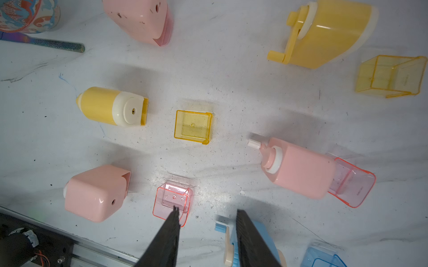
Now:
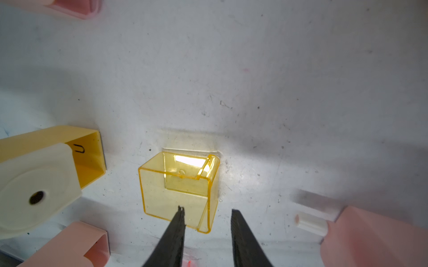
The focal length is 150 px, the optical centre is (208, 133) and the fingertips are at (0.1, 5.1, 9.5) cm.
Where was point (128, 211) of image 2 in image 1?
[152, 153]
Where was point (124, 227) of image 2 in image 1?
[146, 167]
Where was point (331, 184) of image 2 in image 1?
[263, 128]
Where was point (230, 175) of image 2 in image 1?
[218, 125]
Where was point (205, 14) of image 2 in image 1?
[213, 52]
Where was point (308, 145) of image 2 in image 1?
[253, 109]
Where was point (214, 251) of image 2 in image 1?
[205, 178]
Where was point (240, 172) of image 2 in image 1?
[223, 123]
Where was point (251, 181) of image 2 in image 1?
[228, 128]
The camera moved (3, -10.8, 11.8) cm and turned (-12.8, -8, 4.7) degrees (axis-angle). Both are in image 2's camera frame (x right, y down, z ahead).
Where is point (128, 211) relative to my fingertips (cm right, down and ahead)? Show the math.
Same point in image 1: (152, 153)
Lens distortion: small
Corrected for the turn = (152, 153) rotated by (12.8, 8, -4.7) degrees = (176, 123)
Disparity in y = 123 - 211 = -88 px
Pixels from centre = 123 - 133 = -10 px
Depth = (focal length * move down - pixels from centre * move ahead) / disparity = (150 * (-10.8) - (-10) * 11.8) / (-88) = (-1620 - (-118)) / (-88) = -1502 / (-88) = 17.1 cm
Right of the camera ≈ -9.2 cm
Down from the camera ≈ 8.2 cm
From the fingertips = (right, down, depth) - fingertips = (-9.2, 8.2, 17.1) - (0.1, 5.1, 9.5) = (-9.3, 3.1, 7.6) cm
Between the fingers? no
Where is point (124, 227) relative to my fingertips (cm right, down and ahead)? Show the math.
Same point in image 1: (146, 167)
Lens distortion: small
Corrected for the turn = (146, 167) rotated by (12.8, 8, -4.7) degrees = (172, 136)
Disparity in y = 136 - 227 = -91 px
Pixels from centre = 136 - 133 = 3 px
Depth = (focal length * move down - pixels from centre * move ahead) / disparity = (150 * (-10.8) - 3 * 11.8) / (-91) = (-1620 - 35.4) / (-91) = -1655.4 / (-91) = 18.2 cm
Right of the camera ≈ -10.2 cm
Down from the camera ≈ 10.7 cm
From the fingertips = (right, down, depth) - fingertips = (-10.2, 10.7, 18.2) - (0.1, 5.1, 9.5) = (-10.3, 5.6, 8.7) cm
Between the fingers? no
